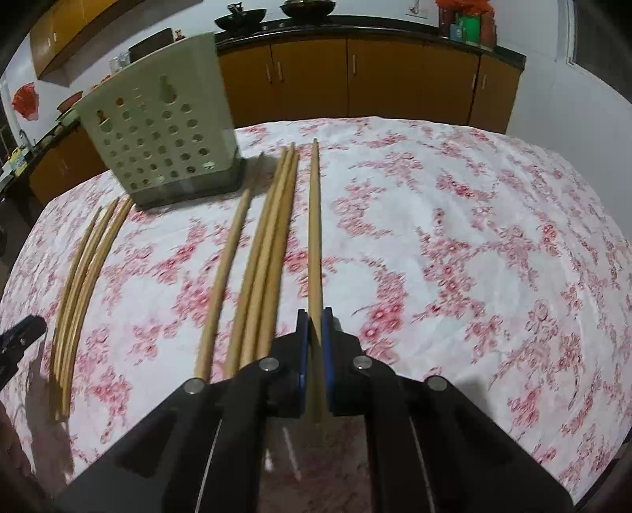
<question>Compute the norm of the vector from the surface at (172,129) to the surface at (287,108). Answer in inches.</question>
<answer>Straight-line distance, the surface at (172,129) to the surface at (287,108): 49.0 inches.</answer>
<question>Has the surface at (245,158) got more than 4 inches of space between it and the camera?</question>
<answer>Yep</answer>
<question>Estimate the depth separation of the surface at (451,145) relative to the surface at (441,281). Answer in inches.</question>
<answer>The front-to-back separation from the surface at (441,281) back to the surface at (451,145) is 4.3 inches.</answer>
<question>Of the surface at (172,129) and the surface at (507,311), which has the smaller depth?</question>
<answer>Between the surface at (172,129) and the surface at (507,311), the one that comes first in depth is the surface at (507,311).</answer>
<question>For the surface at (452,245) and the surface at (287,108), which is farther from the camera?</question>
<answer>Looking at the surface at (452,245) and the surface at (287,108), the one further back is the surface at (287,108).</answer>
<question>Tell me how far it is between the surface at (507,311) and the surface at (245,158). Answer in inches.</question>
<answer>The vector from the surface at (507,311) to the surface at (245,158) has a length of 10.6 inches.</answer>
